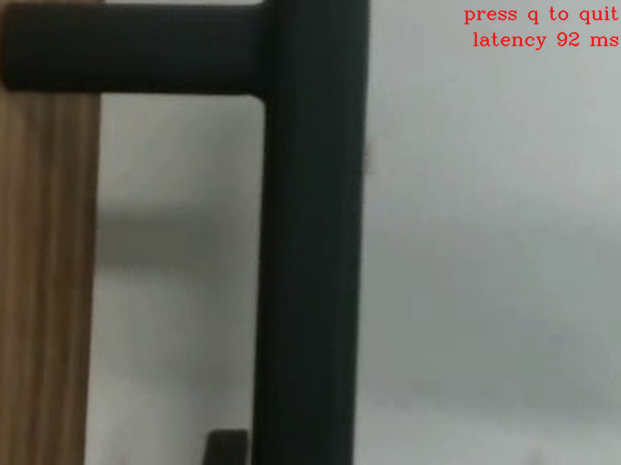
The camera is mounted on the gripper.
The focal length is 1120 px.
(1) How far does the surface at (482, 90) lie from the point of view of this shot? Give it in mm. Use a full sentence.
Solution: Relative to the camera, the surface at (482, 90) sits at a depth of 238 mm.
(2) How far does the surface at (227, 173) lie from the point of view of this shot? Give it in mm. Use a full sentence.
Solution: The depth of the surface at (227, 173) is 243 mm.
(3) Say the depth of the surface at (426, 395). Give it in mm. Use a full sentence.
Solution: The surface at (426, 395) lies at roughly 235 mm from the camera.
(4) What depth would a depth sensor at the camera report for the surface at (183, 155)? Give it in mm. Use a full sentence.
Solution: The camera sees the surface at (183, 155) at a depth of 244 mm.
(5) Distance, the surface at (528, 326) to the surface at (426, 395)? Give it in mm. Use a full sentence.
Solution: The real-world distance between the surface at (528, 326) and the surface at (426, 395) is approximately 26 mm.
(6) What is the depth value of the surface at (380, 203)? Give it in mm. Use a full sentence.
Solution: The camera sees the surface at (380, 203) at a depth of 239 mm.
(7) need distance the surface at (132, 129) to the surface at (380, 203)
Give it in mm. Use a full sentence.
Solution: The distance separating the surface at (132, 129) and the surface at (380, 203) is roughly 57 mm.
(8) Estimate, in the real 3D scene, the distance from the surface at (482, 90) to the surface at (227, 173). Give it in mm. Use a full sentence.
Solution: Measured in 3D, the distance from the surface at (482, 90) to the surface at (227, 173) is 57 mm.
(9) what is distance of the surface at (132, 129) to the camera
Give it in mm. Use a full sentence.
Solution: The depth of the surface at (132, 129) is 246 mm.
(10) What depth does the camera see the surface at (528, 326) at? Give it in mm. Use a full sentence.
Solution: The camera's distance to the surface at (528, 326) comes out to 234 mm.
